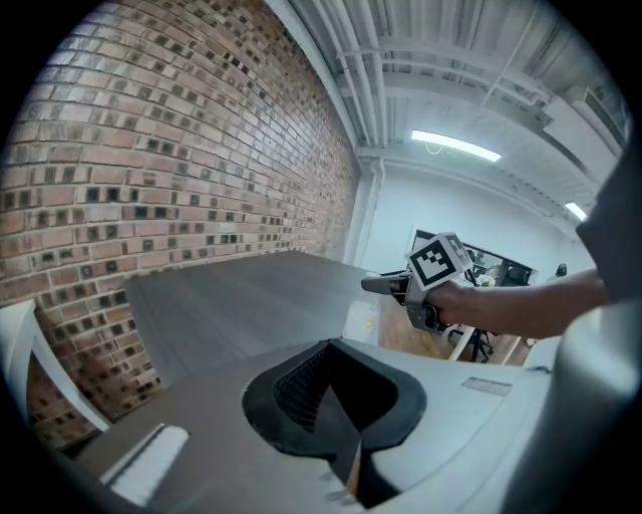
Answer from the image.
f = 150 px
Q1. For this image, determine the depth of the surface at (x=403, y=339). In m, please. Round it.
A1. around 1.5 meters

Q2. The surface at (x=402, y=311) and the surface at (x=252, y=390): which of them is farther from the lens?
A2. the surface at (x=402, y=311)

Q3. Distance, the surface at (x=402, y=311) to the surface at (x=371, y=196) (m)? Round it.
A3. around 2.1 meters

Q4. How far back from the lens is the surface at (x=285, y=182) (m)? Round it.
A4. around 1.0 meters

